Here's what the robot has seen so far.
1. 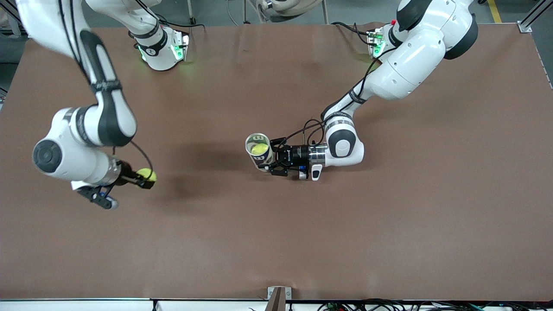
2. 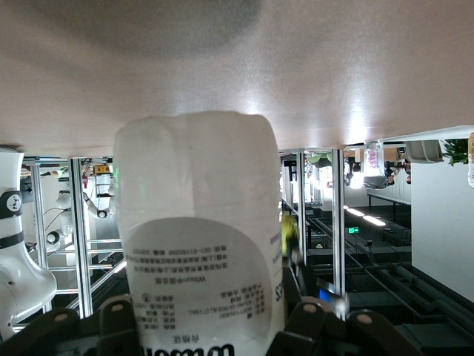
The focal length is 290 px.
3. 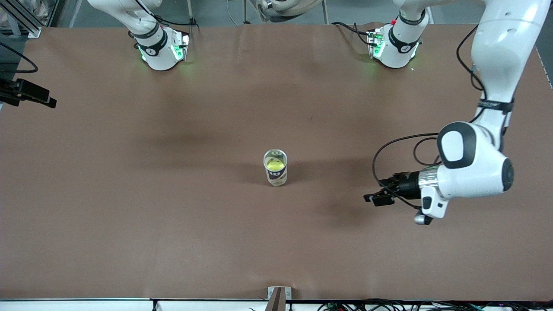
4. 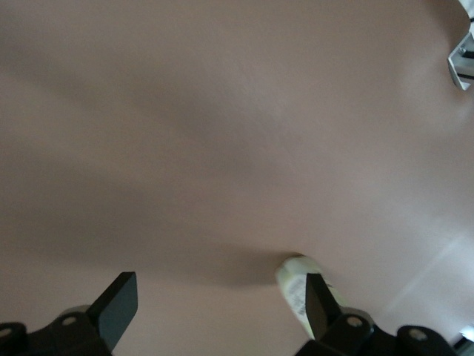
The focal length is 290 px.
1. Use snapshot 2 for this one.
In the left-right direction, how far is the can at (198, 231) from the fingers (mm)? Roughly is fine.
left 4
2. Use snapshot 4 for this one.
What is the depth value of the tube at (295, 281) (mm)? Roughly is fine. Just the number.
473
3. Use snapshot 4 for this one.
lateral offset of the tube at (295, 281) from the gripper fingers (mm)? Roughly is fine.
right 102
